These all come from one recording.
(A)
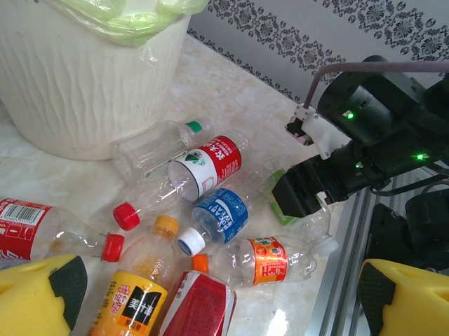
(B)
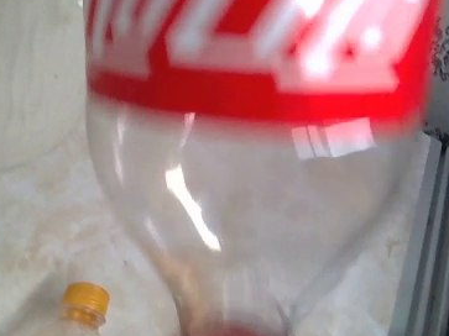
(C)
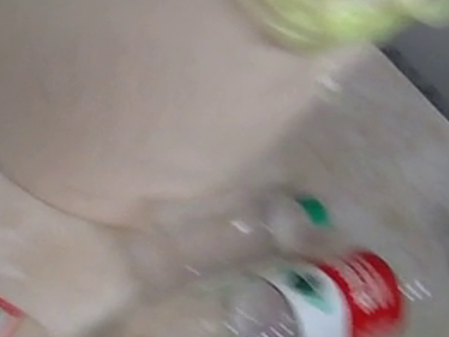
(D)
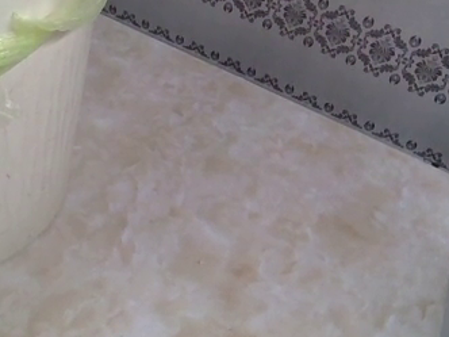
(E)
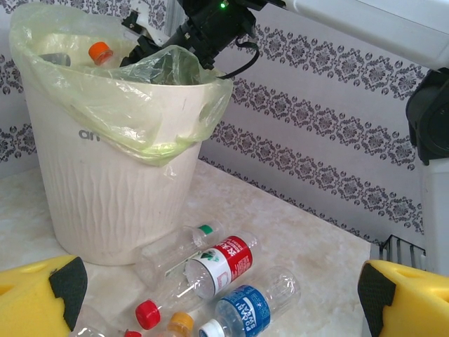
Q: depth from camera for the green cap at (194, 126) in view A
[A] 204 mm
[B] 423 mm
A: [B]
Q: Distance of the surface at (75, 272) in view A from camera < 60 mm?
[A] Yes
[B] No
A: [B]
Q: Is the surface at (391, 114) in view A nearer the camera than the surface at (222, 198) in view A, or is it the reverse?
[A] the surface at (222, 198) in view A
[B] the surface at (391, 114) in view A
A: [B]
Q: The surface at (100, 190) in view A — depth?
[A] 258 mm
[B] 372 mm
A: [B]
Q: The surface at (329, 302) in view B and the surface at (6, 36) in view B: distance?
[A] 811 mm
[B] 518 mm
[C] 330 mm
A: [C]
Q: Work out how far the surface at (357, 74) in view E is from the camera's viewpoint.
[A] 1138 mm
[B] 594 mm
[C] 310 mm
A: [B]
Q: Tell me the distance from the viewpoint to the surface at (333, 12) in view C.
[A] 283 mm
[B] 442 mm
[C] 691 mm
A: [A]
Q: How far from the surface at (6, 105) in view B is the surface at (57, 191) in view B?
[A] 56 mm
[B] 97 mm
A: [B]
